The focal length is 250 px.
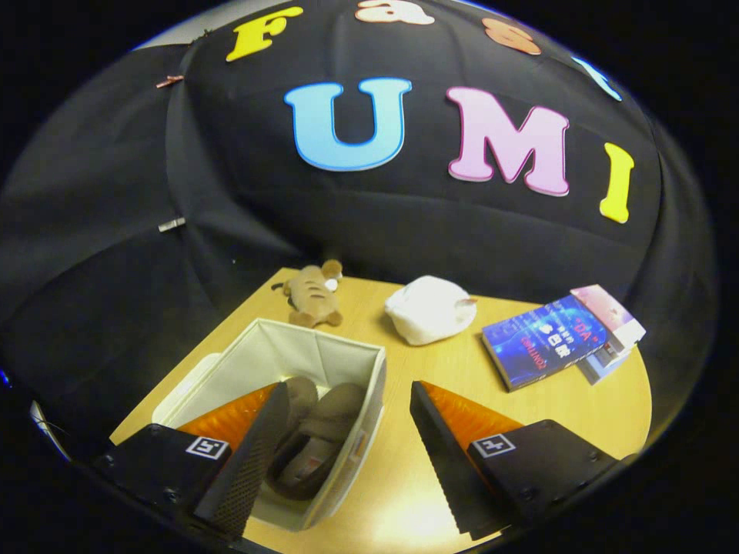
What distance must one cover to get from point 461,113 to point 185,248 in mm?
1019

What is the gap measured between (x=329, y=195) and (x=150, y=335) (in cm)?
81.0

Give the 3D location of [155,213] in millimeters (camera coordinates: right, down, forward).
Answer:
(-735, -267, 618)

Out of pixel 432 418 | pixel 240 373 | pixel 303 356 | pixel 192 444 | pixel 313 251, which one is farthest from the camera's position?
pixel 313 251

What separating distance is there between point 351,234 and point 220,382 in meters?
0.583

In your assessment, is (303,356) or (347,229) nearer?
(303,356)

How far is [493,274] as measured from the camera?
2.272ft

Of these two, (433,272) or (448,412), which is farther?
(433,272)

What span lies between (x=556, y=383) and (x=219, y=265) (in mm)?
1125

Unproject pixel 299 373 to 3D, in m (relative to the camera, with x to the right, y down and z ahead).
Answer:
(-0.113, 0.181, 0.375)

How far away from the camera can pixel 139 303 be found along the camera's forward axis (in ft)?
1.896

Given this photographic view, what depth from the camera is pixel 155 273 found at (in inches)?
25.27

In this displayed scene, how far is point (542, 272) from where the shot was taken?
0.648 meters

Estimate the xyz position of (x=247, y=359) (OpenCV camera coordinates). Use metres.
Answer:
(-0.172, 0.134, 0.312)

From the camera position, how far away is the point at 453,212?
628 mm

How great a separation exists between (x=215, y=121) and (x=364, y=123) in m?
0.531

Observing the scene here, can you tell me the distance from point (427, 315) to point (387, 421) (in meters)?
0.229

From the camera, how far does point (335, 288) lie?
68.5 centimetres

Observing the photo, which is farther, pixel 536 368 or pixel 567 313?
pixel 567 313

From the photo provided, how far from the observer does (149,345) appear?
0.594 metres

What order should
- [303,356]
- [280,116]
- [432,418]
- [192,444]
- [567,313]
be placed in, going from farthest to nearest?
[280,116] → [567,313] → [303,356] → [432,418] → [192,444]

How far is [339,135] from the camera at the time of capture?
1.866ft

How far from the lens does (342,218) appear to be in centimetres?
71.5
